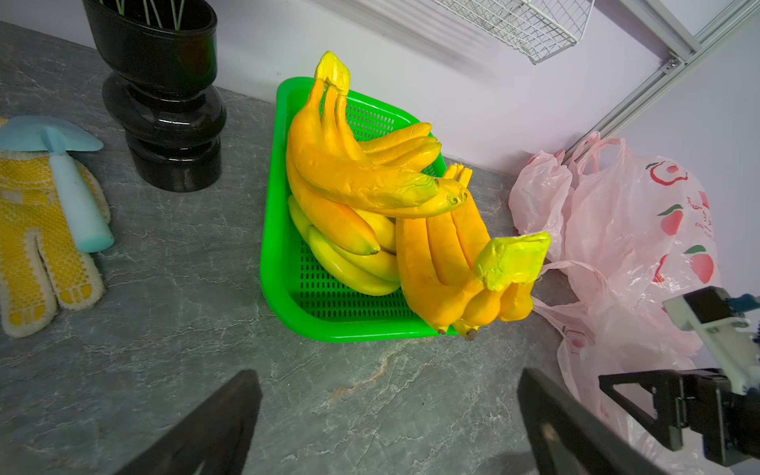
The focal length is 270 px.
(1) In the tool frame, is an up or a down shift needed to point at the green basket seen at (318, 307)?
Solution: Down
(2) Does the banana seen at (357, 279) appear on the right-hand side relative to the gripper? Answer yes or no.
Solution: No
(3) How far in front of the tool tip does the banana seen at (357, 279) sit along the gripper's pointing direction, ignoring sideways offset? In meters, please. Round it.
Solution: 0.19 meters
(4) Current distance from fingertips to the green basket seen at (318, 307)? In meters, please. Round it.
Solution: 0.25 meters
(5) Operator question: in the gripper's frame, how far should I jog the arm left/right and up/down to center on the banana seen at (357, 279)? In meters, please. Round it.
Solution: Left: 0.03 meters, then down: 0.10 meters
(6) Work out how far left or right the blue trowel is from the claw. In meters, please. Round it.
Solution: Left: 0.29 meters
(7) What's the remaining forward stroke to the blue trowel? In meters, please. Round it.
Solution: 0.17 meters
